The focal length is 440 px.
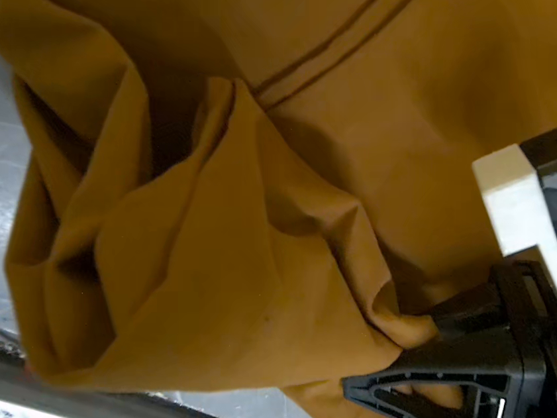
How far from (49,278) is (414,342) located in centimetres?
13.8

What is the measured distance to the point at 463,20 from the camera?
0.631 feet

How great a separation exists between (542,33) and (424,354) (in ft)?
0.538

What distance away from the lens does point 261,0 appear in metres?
0.177

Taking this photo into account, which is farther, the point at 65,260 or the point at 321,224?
the point at 321,224

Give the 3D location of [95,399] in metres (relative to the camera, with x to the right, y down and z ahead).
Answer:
(-0.078, 0.080, 0.220)

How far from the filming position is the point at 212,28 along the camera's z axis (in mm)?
177

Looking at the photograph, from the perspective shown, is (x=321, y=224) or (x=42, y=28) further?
(x=321, y=224)

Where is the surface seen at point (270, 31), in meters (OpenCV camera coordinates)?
(-0.001, -0.065, 0.179)

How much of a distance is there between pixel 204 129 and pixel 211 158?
0.014 meters

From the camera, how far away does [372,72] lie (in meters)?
0.189

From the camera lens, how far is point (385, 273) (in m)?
0.189

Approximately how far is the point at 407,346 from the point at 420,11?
0.452 ft

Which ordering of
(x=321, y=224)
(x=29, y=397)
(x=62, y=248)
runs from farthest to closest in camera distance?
1. (x=29, y=397)
2. (x=321, y=224)
3. (x=62, y=248)

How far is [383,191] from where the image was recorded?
0.696ft

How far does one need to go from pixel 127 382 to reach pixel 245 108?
90 mm

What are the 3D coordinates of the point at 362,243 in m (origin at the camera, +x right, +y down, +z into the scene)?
(0.036, 0.014, 0.183)

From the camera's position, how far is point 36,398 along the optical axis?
210 millimetres

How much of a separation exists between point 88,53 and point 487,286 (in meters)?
0.193

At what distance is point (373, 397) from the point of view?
19.7 cm

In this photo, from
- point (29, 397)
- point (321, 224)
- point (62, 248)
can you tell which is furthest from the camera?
point (29, 397)

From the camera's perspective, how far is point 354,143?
0.647 feet

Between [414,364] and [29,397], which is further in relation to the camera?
[29,397]
